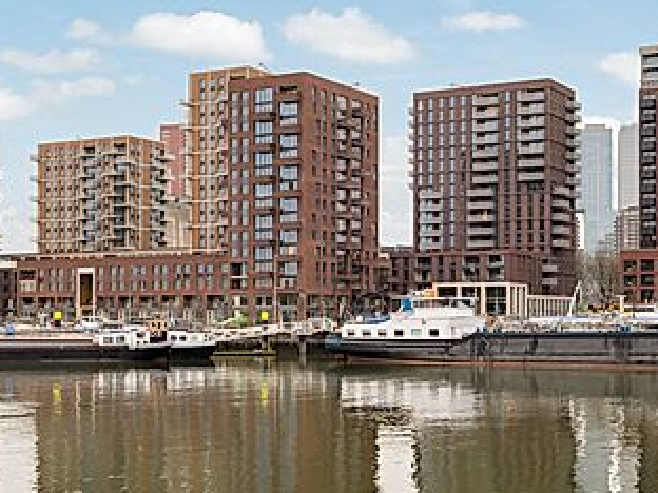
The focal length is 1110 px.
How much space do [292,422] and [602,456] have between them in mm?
20970

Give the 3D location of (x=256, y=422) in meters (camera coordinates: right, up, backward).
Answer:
(-4.22, -10.24, -64.01)

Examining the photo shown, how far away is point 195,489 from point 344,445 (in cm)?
1462

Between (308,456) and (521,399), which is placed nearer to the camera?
(308,456)

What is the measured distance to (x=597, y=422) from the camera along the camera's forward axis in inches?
2471

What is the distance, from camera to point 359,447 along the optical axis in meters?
53.1

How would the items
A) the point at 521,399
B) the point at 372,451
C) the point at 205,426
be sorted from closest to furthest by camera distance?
the point at 372,451 → the point at 205,426 → the point at 521,399

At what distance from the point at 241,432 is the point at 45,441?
1013cm

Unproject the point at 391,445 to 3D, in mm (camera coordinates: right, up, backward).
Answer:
(3014, -9666, -53301)

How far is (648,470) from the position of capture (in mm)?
44802

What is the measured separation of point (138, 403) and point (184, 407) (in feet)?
15.7

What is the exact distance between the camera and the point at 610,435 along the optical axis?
186 feet

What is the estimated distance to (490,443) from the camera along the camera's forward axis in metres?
54.1

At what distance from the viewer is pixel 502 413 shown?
225 ft

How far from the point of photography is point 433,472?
44.6 meters

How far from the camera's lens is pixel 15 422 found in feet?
211

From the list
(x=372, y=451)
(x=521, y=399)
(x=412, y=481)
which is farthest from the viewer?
(x=521, y=399)

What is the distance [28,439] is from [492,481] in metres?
25.5

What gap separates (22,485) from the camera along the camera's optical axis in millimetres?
41822

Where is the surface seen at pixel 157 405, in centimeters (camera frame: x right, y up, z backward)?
(-1151, -1069, -7404)

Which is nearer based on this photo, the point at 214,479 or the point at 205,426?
the point at 214,479

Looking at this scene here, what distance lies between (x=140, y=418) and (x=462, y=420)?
1914 cm
